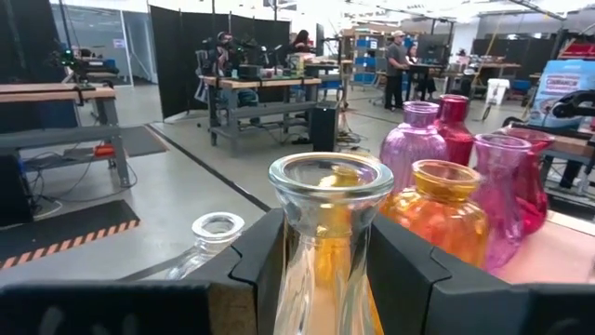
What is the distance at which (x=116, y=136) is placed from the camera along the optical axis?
2.453 m

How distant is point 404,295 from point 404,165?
206mm

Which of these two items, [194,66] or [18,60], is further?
[194,66]

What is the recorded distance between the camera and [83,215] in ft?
6.993

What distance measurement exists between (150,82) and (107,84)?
12.485ft

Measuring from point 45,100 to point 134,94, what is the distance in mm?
3810

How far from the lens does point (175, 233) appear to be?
2010 millimetres

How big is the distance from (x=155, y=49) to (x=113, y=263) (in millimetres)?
3504

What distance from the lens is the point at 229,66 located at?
3.328m

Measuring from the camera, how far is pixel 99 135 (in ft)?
7.785

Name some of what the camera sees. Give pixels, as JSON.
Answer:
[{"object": "clear vase", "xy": [327, 244]}]

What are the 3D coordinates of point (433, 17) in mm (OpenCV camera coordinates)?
(2287, -2600, 5083)

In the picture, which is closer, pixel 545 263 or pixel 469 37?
pixel 545 263

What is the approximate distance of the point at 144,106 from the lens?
5144 mm

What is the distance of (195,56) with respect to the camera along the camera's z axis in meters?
4.663

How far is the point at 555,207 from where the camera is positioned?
1.979m

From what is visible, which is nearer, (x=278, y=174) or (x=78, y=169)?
(x=278, y=174)

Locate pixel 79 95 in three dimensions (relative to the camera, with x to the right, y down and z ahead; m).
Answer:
(-1.611, -0.547, 2.183)
